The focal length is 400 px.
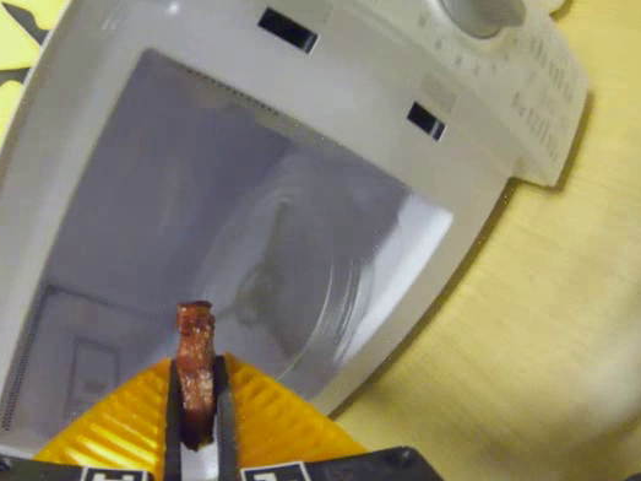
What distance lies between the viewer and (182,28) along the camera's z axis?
96mm

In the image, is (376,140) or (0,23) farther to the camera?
(0,23)

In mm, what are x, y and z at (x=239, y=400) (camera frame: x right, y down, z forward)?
(-21, 57, 111)

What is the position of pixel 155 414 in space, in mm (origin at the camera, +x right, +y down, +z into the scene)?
(-42, 58, 95)

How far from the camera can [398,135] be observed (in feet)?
0.51

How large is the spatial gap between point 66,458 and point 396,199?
201mm

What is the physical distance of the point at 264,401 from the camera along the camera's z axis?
11.1 cm

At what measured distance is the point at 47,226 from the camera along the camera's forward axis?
0.10m

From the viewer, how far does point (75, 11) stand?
0.08 m

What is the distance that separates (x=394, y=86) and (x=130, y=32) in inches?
3.90

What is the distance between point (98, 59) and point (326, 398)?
0.23 meters

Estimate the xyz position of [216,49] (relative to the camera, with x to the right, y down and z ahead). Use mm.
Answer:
(-28, -67, 105)

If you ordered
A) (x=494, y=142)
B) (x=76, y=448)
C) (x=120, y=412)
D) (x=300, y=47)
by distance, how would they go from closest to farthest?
(x=76, y=448) < (x=120, y=412) < (x=300, y=47) < (x=494, y=142)

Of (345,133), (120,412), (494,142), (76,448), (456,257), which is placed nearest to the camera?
(76,448)

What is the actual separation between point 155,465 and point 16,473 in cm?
3.3

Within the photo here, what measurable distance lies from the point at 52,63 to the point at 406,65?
0.13 meters

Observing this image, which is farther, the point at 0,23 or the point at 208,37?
the point at 0,23

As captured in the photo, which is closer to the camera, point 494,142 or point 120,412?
point 120,412

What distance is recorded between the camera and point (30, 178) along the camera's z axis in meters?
0.10

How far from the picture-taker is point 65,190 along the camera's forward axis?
0.10 metres

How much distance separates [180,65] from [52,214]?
0.229ft

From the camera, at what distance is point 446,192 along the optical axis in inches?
7.45

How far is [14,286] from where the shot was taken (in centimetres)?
10.8
